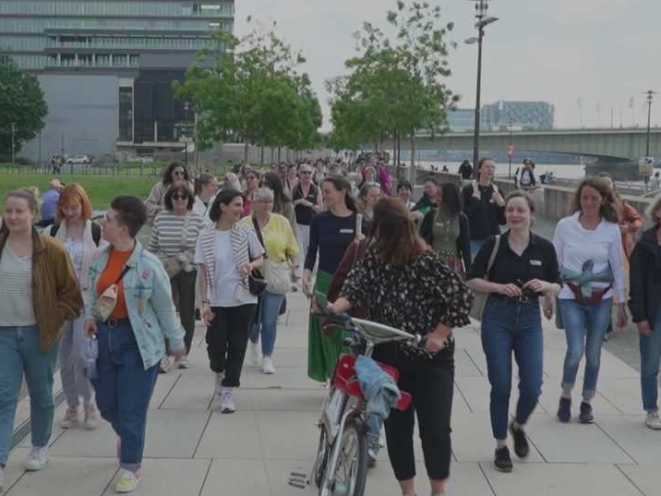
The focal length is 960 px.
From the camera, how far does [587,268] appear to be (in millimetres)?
6754

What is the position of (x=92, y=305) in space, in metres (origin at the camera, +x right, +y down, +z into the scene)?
(-1.35, 0.33, 5.38)

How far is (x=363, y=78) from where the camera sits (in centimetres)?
4924

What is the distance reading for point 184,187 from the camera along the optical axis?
7.81 meters

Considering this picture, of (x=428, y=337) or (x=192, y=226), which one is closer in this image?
(x=428, y=337)

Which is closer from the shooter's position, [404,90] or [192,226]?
[192,226]

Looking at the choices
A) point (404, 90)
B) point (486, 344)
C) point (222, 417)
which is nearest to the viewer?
point (486, 344)

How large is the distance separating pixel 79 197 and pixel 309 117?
186 ft

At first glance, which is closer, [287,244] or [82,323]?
[82,323]

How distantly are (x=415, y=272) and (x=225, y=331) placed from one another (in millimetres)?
2811

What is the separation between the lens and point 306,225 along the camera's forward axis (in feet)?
45.2

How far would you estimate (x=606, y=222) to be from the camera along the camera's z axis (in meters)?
7.14

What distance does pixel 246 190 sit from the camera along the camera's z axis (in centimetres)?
1589

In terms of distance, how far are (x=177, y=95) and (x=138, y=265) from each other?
42390 mm

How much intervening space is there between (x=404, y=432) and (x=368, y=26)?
143 ft

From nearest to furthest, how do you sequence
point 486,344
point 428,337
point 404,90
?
point 428,337 → point 486,344 → point 404,90

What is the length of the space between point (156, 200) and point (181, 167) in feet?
1.72

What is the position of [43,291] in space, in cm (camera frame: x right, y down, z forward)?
(-160, 24, 527)

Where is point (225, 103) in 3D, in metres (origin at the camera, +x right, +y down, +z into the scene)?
(-5.02, -6.90, 45.70)

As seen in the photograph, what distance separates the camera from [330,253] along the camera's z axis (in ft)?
24.5

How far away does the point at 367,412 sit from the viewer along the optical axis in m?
4.34

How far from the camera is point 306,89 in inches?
2416

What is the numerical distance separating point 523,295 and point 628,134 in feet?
252
